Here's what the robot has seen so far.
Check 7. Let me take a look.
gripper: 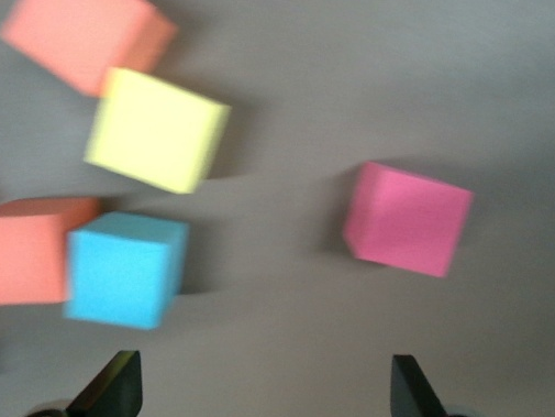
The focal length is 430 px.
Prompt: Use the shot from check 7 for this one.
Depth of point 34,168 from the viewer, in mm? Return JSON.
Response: {"value_mm": 327}

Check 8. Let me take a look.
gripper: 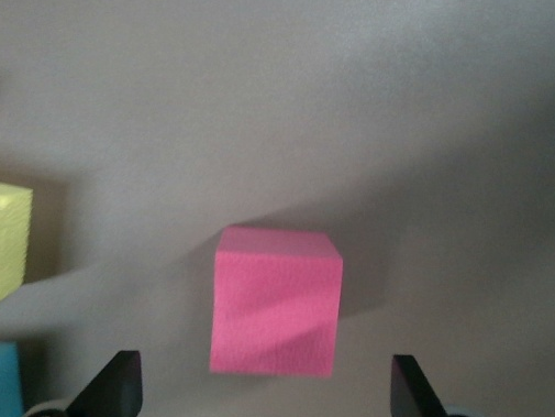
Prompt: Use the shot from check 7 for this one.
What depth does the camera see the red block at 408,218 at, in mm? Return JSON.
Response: {"value_mm": 271}

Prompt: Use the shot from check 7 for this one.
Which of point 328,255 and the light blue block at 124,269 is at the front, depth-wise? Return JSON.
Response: {"value": "light blue block at 124,269"}

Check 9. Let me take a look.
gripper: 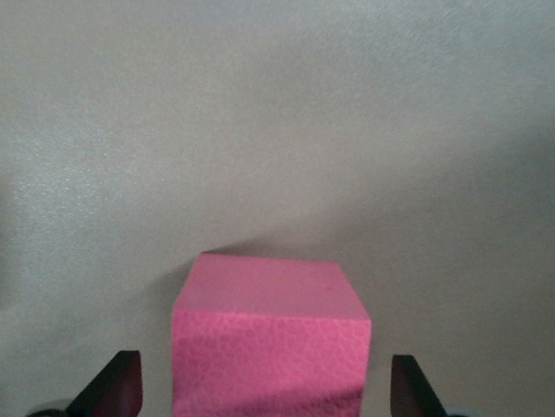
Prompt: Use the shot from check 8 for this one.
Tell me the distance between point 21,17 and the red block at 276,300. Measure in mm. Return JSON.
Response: {"value_mm": 199}

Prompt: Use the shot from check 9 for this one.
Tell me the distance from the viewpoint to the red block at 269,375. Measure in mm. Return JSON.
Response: {"value_mm": 128}

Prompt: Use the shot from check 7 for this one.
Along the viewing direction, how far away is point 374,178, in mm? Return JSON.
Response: {"value_mm": 286}

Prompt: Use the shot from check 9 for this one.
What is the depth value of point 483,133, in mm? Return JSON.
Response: {"value_mm": 176}

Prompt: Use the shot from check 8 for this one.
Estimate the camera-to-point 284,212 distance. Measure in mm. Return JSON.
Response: {"value_mm": 251}

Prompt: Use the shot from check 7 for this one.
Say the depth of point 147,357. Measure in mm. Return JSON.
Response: {"value_mm": 359}

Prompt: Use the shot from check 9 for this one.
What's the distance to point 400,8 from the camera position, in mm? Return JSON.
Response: {"value_mm": 165}

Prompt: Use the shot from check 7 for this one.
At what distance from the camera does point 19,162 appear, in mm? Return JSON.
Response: {"value_mm": 326}

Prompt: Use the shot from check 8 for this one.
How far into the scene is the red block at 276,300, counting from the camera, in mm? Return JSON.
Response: {"value_mm": 199}

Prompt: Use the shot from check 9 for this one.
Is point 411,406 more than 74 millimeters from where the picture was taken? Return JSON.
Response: {"value": true}

